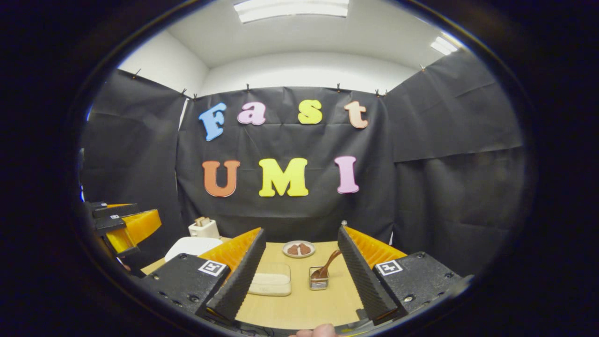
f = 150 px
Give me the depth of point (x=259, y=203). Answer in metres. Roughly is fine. It's about 1.02 m away.
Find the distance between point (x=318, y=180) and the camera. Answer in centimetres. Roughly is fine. The camera is 106 cm from point (x=318, y=180).
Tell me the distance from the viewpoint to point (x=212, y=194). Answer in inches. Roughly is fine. 39 in or so.
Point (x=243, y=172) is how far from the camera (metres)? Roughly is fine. Around 1.04 m.
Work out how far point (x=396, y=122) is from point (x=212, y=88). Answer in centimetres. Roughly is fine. My estimate is 187 cm.
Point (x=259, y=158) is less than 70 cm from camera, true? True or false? False.
